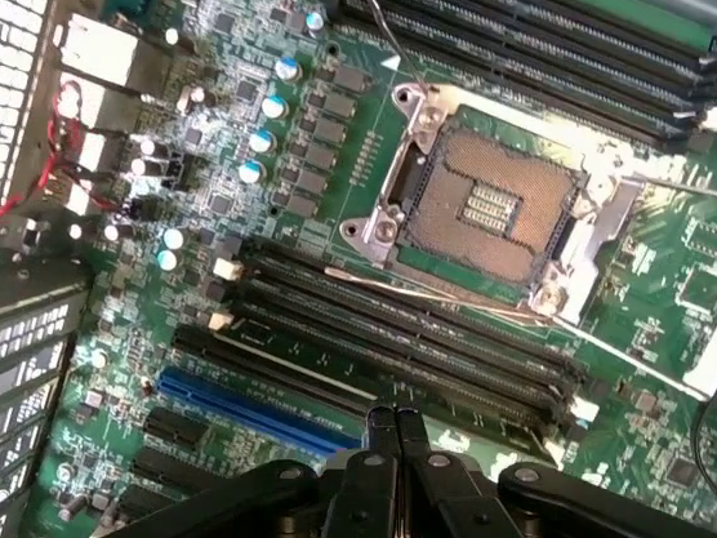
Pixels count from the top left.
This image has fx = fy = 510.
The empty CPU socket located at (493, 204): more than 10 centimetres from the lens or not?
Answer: Yes
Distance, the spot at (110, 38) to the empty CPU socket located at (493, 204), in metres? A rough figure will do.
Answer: 0.15
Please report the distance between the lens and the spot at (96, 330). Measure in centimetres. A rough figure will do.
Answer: 22
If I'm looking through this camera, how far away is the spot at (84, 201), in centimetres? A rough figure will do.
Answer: 19
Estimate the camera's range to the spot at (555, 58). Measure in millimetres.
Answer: 188
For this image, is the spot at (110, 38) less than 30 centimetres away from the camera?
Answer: Yes
